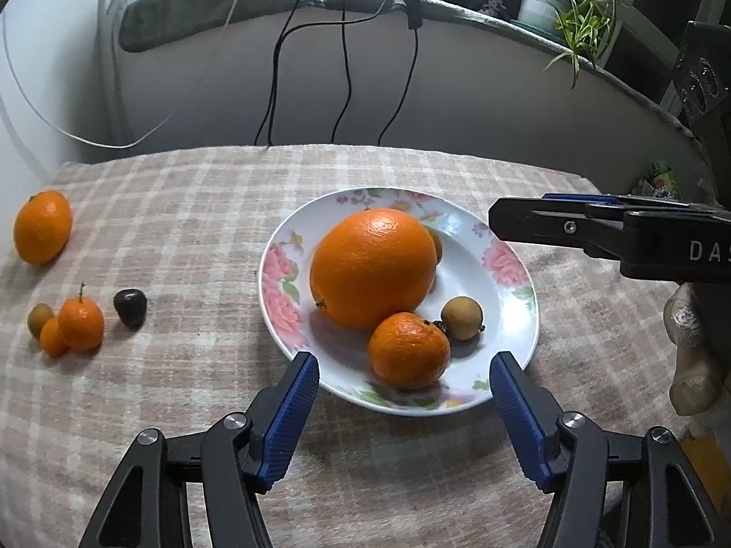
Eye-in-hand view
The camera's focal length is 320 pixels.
Query: Left or right: which way does the brown longan at pixel [462, 318] travel to reach the checked cloth at pixel [175, 219] in this shot?
Result: left
Query: can you tell me if the brown longan at pixel [462, 318] is down or up from the checked cloth at pixel [175, 219] in the picture?
Result: down
Query: Which vertical direction in the image is the dark fruit at pixel [131, 307] from the checked cloth at pixel [175, 219]? Answer up or down.
Result: down
Query: Centring the floral plate at pixel [508, 287] horizontally in the frame: does it need to travel right or left?
Result: left
Query: If a person carried the floral plate at pixel [508, 287] to the small mandarin at pixel [408, 350], would they be moving it farther from the camera or closer to the camera?
Result: closer
Query: Tell me whether the dark fruit at pixel [131, 307] is left or right of the brown longan at pixel [462, 318] in the image.
Result: left
